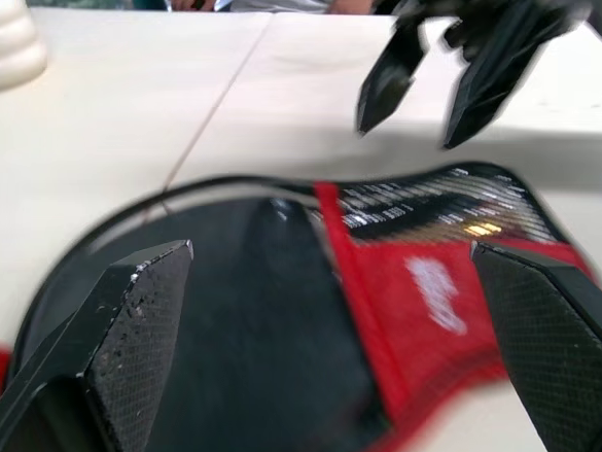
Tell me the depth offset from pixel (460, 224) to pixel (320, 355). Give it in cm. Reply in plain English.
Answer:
Just about -4.9 centimetres.
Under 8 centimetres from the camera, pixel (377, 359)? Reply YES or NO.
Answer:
NO
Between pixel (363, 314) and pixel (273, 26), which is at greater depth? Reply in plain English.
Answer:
Pixel (273, 26) is more distant.
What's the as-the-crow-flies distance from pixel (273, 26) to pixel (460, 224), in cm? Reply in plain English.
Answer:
Close to 42.2 centimetres.
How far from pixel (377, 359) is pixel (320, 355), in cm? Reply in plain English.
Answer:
Somewhere around 2.5 centimetres.
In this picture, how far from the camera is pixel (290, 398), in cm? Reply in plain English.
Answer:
16.8 centimetres, roughly.
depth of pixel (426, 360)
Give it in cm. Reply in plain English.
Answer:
Maybe 17.5 centimetres.
